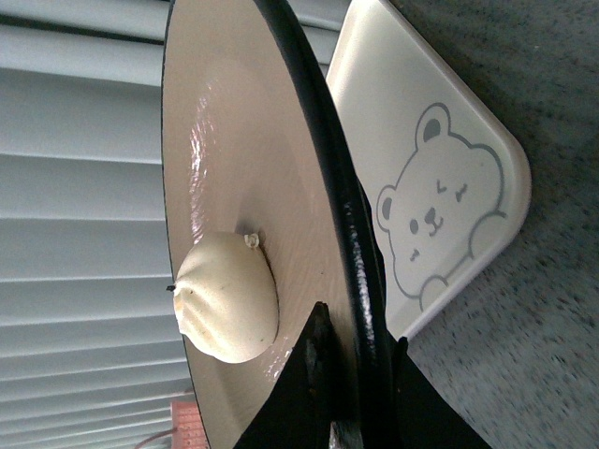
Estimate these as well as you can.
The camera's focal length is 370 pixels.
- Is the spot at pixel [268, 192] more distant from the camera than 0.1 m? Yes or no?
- yes
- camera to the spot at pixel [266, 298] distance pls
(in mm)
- 154 mm
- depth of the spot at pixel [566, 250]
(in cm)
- 13.8 cm
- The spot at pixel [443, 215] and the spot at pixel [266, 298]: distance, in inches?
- 4.3 in
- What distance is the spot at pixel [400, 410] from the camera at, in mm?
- 63 mm
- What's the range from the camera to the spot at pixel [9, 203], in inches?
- 18.0 in
